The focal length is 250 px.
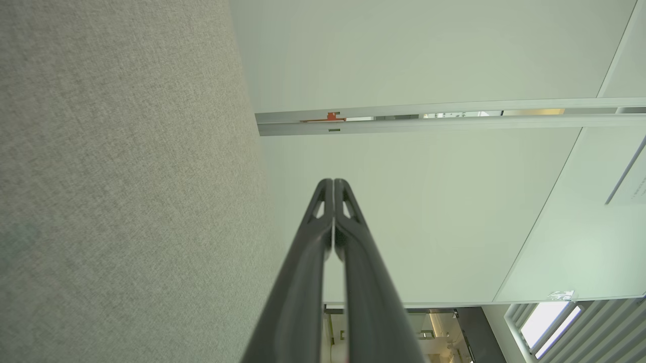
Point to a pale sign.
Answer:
(633, 187)

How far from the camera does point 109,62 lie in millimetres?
151

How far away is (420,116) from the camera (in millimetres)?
719

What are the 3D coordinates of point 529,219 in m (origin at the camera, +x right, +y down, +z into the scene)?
(0.763, 0.174, 0.883)

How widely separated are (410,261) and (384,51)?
0.825 metres

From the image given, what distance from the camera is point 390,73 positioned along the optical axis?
2.163ft

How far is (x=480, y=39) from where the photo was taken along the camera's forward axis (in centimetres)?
60.2

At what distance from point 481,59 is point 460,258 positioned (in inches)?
30.34

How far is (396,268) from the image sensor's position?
3.464 feet

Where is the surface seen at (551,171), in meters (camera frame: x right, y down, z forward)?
(0.746, -0.004, 0.776)

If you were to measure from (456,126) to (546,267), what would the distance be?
0.818m

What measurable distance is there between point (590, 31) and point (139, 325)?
1.010 m

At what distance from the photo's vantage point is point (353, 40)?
62.3 centimetres

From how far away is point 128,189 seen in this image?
0.536 feet

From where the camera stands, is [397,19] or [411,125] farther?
[411,125]

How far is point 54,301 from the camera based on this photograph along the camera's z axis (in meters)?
0.119

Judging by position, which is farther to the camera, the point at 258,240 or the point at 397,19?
the point at 397,19
